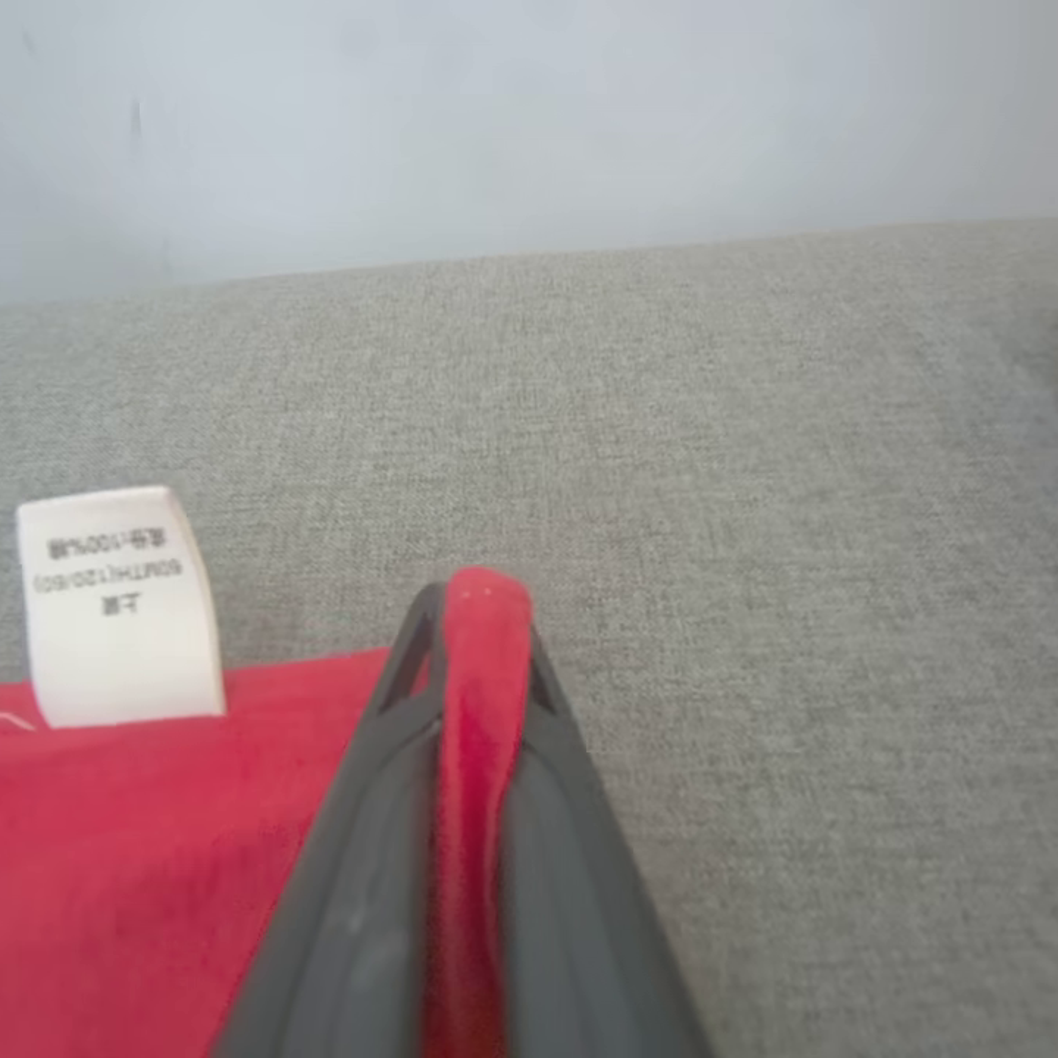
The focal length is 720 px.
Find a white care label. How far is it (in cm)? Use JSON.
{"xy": [116, 589], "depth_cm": 11.2}
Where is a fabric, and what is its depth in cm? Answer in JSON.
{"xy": [1024, 828], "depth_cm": 10.5}
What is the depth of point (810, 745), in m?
0.11
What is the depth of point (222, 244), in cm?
37.5
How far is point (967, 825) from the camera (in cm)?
10.6
